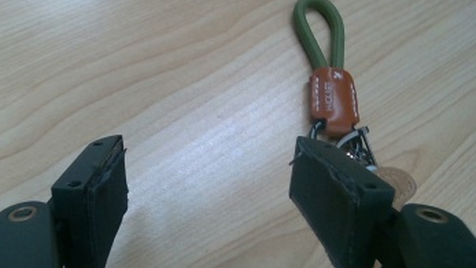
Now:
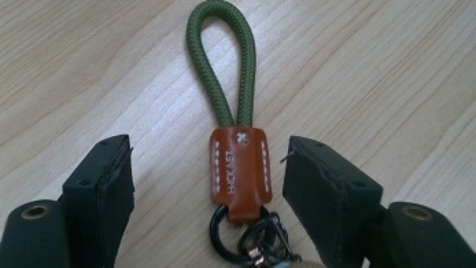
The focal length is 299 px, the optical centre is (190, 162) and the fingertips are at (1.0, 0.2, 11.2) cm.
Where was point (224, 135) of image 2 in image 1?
[323, 72]
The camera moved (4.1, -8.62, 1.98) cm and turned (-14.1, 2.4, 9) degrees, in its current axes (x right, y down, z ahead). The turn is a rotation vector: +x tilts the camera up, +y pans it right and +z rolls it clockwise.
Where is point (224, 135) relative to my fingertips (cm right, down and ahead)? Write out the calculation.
In image 1: (323, 72)
Lens distortion: small
Corrected for the turn = (323, 72) rotated by (14.1, -2.4, -9) degrees = (300, -36)
Disparity in y = -36 - 135 = -171 px
Pixels from centre = -36 - 162 = -198 px
Depth = (focal length · move down - pixels from centre · move ahead) / disparity = (299 · (-8.62) - (-198) · 1.98) / (-171) = (-2577.38 - (-392.04)) / (-171) = -2185.34 / (-171) = 12.8 cm
Right of the camera = (x - centre x) · depth / focal length = (224 - 190) · 12.8 / 299 = 1.5 cm
Down from the camera = (y - centre y) · depth / focal length = (135 - 162) · 12.8 / 299 = -1.2 cm
From the fingertips = (right, down, depth) - fingertips = (1.5, -1.2, 12.8) - (1.0, 0.2, 11.2) = (0.5, -1.4, 1.6) cm
Between the fingers? no
